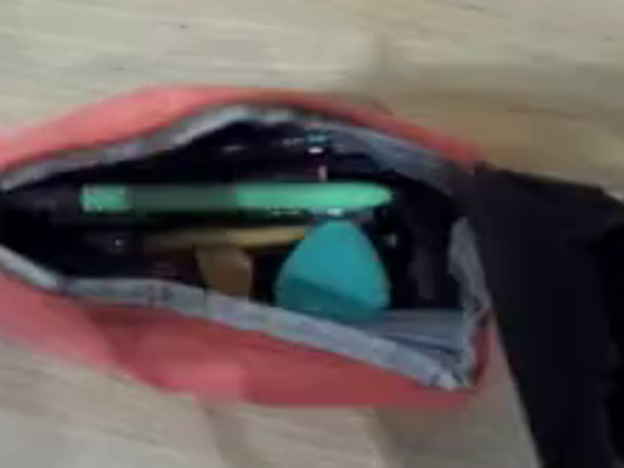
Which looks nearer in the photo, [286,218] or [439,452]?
[286,218]

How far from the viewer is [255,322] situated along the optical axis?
13.45 inches

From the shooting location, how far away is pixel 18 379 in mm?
428

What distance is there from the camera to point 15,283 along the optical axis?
1.100 ft

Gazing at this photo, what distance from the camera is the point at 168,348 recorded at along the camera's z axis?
1.144 ft

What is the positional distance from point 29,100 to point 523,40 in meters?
0.20

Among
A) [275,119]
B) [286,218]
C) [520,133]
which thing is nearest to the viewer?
[275,119]

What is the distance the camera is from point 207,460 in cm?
42.8

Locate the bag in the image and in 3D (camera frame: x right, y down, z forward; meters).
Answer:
(216, 334), at (-0.032, 0.033, 0.344)

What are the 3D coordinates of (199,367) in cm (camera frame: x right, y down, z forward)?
(-3.8, 4.5, 35.2)

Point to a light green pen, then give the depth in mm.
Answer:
(227, 198), 380 mm

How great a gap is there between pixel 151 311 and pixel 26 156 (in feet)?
0.21

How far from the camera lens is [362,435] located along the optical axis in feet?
1.40

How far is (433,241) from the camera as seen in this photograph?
38.7 centimetres

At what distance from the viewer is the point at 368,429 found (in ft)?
1.39

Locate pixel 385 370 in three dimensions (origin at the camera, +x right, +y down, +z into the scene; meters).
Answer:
(0.023, 0.043, 0.341)

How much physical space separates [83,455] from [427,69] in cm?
21.1

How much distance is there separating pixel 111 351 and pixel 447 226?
0.423ft
